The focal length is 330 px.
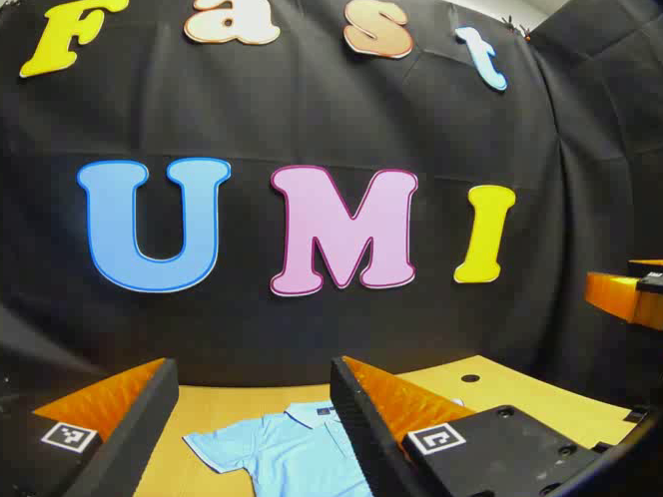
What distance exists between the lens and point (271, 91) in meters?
0.62

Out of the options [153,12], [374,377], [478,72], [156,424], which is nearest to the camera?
[156,424]

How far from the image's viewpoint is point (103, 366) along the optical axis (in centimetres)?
61.0

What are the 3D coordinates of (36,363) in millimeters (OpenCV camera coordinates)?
(-681, 356, 486)

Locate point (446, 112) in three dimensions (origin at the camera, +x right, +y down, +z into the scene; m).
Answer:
(0.326, -0.393, 0.752)

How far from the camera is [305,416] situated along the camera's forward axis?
622 mm

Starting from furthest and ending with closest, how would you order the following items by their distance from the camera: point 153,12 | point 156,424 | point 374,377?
point 153,12, point 374,377, point 156,424

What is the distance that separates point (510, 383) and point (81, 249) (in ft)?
3.67

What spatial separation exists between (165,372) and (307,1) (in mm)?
940

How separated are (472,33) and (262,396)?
1370 millimetres

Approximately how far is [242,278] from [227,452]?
41.3 centimetres

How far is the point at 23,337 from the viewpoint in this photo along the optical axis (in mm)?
473

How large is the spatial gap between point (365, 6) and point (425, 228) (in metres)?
0.72

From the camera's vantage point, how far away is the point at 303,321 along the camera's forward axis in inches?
28.40

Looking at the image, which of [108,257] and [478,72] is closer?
[108,257]

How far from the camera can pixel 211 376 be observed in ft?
2.31

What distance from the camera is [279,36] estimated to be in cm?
60.6

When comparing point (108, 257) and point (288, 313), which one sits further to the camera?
point (288, 313)

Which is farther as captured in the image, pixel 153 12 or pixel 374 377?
pixel 153 12

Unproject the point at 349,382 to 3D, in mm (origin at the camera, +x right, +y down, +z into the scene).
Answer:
(11, 67, 131)

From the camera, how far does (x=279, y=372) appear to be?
747mm

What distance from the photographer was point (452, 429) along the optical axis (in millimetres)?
77

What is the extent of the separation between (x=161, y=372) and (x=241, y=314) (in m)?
0.57
